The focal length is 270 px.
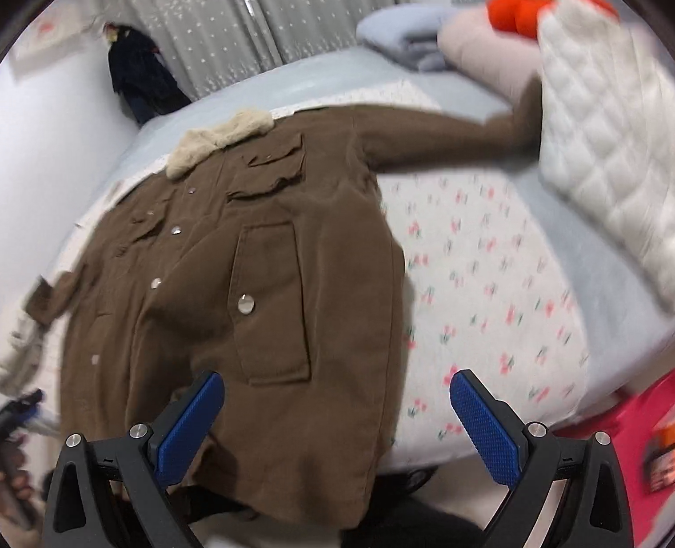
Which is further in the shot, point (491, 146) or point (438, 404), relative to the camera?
point (491, 146)

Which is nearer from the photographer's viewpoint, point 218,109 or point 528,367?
point 528,367

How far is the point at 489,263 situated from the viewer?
0.866 feet

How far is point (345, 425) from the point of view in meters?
0.18

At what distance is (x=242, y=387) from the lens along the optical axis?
0.21 meters

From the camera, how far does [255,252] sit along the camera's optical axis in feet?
0.89

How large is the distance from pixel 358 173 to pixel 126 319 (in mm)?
389

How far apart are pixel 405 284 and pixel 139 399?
0.946 feet

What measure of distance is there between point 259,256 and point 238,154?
0.26 meters

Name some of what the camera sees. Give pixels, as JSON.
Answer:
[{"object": "dark garment", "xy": [141, 79]}, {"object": "white quilted cushion", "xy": [611, 159]}, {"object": "pink pillow", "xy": [482, 48]}, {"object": "folded blue blanket", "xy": [406, 35]}, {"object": "orange plush", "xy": [513, 8]}]

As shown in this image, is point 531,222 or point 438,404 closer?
point 438,404

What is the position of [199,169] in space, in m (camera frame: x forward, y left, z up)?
(0.421, 0.246, 0.190)

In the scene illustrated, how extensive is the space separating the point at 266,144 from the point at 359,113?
175mm

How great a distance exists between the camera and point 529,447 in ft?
0.17

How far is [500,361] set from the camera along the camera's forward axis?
0.20 metres

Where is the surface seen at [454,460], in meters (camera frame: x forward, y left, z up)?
(0.172, -0.098, -0.153)

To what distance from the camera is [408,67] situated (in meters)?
0.64

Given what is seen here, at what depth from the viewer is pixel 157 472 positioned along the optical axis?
1.83 inches
